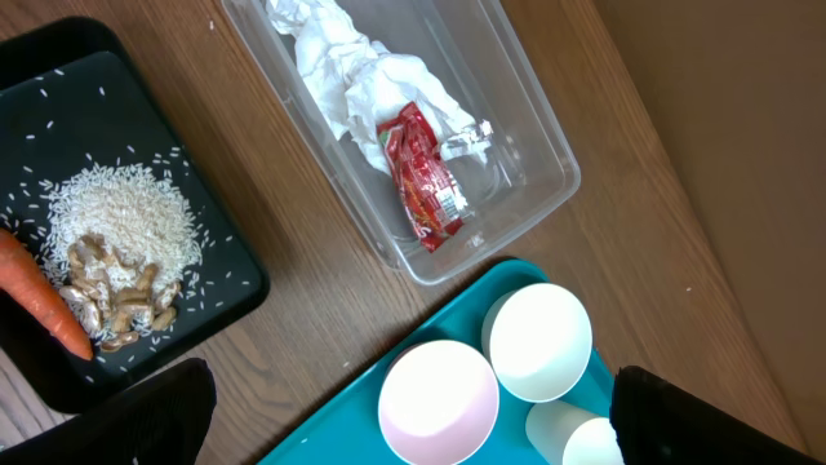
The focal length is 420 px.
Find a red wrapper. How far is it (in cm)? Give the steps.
Location: (431, 195)
Edges: (394, 119), (450, 237)
Apparent size = √((450 - 394)² + (237 - 119)²) = 131 px
Actual size ≈ 12.7 cm
Depth = focal length · actual size / apparent size = 420 · 12.7 / 131 = 40.7 cm
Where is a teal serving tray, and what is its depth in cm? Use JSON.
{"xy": [337, 438], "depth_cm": 41.1}
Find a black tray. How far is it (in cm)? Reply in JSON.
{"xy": [110, 122], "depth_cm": 35.8}
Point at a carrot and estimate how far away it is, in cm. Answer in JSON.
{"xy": [23, 283], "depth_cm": 32.5}
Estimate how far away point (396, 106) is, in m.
0.387
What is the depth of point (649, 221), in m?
0.533
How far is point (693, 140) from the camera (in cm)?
49.8
